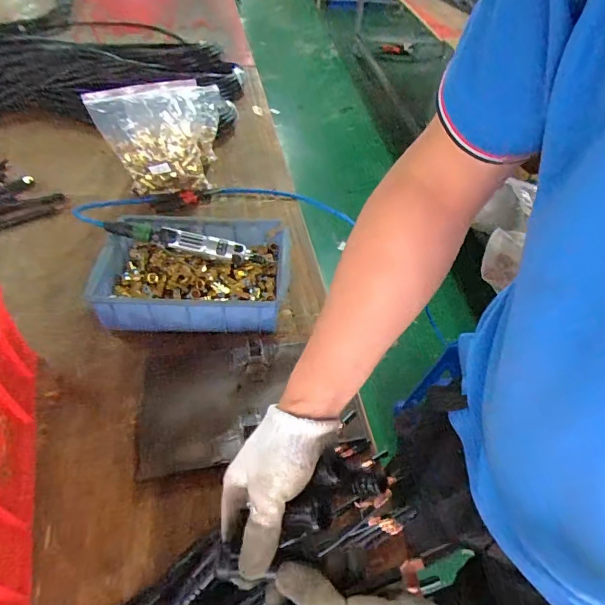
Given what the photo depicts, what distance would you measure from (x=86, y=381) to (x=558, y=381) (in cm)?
60.0

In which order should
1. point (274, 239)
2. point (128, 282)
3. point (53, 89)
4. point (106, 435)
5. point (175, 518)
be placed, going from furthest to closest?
point (53, 89), point (274, 239), point (128, 282), point (106, 435), point (175, 518)

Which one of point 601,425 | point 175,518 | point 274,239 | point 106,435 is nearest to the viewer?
point 601,425

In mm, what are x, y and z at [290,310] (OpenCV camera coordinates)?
(-21, 14, 743)

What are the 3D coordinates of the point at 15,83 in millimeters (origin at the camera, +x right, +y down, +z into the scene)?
(-742, -566, 1107)

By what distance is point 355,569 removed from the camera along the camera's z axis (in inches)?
19.18

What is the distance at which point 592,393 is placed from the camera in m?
0.240

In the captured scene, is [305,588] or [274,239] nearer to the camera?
[305,588]

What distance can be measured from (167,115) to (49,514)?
26.77 inches

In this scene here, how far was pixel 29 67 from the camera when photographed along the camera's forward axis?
1.176 metres

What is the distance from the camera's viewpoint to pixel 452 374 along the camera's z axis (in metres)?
0.531

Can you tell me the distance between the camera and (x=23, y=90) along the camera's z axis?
1.111m

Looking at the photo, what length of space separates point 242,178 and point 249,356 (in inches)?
20.78

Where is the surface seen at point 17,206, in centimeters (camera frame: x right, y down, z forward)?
(-56.9, -19.2, 85.4)

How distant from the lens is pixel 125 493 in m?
0.525

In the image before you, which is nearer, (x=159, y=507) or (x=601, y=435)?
(x=601, y=435)

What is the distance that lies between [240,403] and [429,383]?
0.868 feet

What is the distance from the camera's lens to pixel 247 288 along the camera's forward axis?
0.696 m

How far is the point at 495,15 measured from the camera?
25.9 centimetres

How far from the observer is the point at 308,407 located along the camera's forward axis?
36.6cm

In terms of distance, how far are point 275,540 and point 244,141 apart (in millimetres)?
1029

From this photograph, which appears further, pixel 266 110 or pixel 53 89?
pixel 266 110

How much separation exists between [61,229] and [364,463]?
675mm
